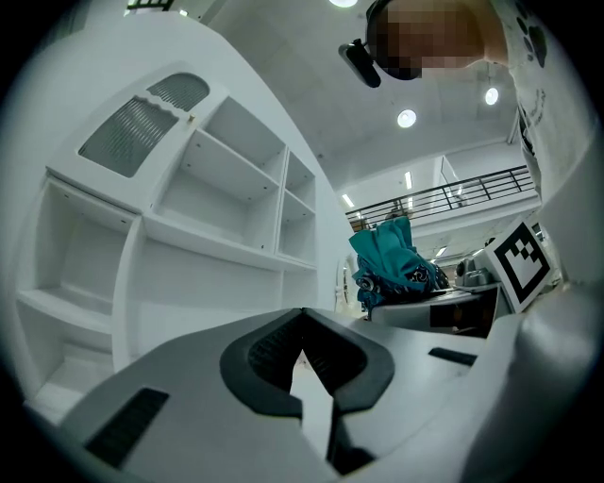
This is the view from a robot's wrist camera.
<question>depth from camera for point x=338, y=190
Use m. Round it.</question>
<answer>I'd say 5.32m.</answer>
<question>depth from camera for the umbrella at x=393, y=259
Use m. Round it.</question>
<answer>I'd say 0.13m.</answer>
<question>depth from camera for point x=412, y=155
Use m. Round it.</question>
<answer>I'd say 3.79m.</answer>
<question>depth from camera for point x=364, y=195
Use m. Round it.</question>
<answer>I'd say 5.28m.</answer>
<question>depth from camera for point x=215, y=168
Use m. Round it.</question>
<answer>I'd say 0.51m.</answer>
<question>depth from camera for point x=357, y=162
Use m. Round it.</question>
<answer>I'd say 4.57m.</answer>
